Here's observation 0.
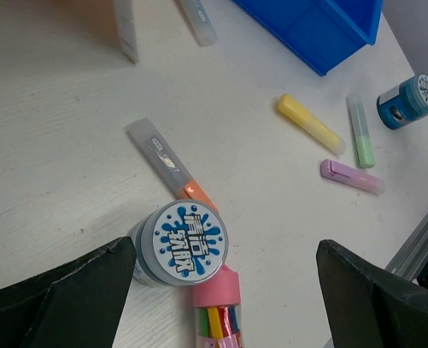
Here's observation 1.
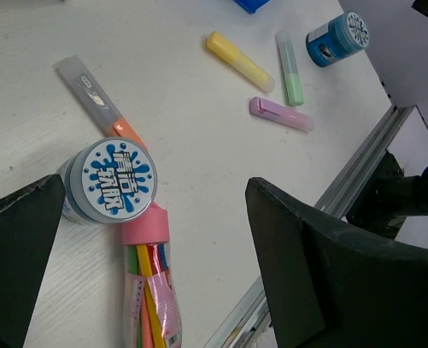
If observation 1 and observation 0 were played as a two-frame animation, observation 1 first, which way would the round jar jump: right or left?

right

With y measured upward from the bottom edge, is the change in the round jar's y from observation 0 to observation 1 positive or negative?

positive

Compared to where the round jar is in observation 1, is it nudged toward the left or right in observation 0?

right

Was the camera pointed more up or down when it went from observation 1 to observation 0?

up

